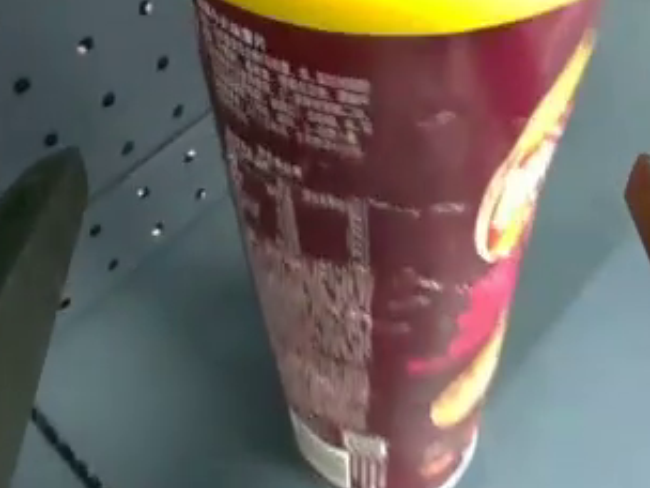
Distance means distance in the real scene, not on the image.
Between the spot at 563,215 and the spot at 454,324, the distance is 7.3 inches.
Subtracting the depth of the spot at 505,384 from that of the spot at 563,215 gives 1.9 inches.
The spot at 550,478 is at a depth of 9.8 inches.
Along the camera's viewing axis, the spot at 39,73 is 9.0 inches out.
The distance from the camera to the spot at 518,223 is 5.4 inches.
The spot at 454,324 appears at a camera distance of 6.0 inches.
